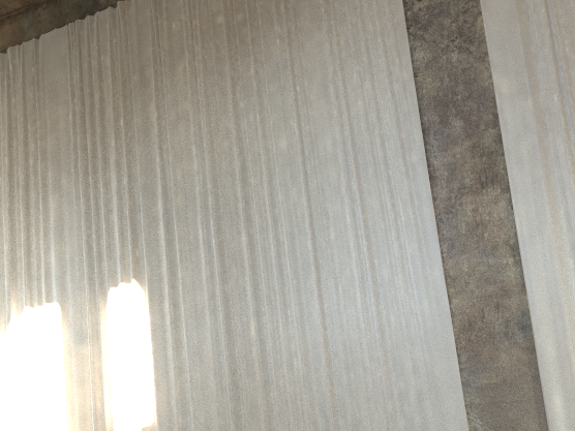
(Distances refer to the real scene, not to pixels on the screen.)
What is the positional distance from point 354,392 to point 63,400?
4407mm

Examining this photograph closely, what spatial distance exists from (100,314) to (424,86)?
17.5 ft

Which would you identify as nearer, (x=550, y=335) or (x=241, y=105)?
(x=550, y=335)

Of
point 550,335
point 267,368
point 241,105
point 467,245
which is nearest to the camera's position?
point 550,335

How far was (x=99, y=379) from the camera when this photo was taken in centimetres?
1241

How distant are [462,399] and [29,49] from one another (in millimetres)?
8762

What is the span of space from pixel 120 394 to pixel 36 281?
2.31 meters

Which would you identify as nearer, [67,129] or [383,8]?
[383,8]

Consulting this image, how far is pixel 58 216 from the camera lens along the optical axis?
1341 cm

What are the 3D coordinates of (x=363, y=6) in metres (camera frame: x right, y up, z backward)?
(0.97, 2.64, -11.85)

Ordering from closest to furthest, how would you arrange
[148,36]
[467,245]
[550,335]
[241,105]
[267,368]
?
[550,335], [467,245], [267,368], [241,105], [148,36]

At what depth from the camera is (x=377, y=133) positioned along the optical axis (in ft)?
36.9

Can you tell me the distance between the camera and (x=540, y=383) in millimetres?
9759

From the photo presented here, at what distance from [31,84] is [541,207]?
816cm

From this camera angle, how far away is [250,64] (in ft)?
40.8

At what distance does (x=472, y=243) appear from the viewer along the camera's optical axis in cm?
1054

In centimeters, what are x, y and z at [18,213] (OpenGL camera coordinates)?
(-404, 2, -1385)

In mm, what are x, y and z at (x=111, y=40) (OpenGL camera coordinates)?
(-2575, 2536, -13727)

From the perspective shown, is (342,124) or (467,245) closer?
(467,245)

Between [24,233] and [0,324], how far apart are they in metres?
1.39

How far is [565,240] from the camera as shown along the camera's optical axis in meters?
9.93

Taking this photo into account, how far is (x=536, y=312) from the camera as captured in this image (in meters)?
9.79

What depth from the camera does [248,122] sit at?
40.0 feet
